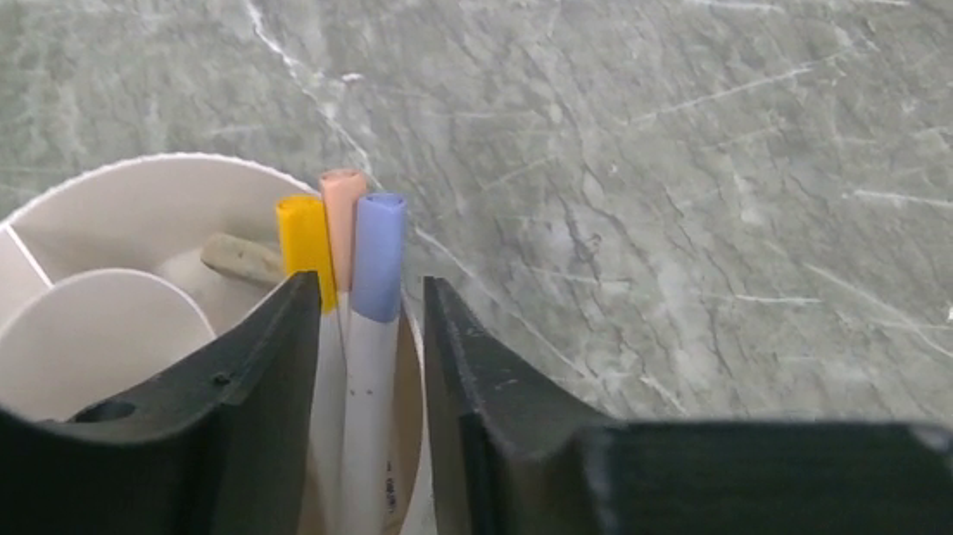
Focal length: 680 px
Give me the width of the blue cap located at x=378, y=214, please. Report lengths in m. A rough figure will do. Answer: It measures about 0.01 meters.
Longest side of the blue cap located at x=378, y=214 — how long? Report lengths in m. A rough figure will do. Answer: It measures roughly 0.03 meters.
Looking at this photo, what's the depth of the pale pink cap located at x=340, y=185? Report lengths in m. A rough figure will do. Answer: The pale pink cap located at x=340, y=185 sits about 0.16 meters away.
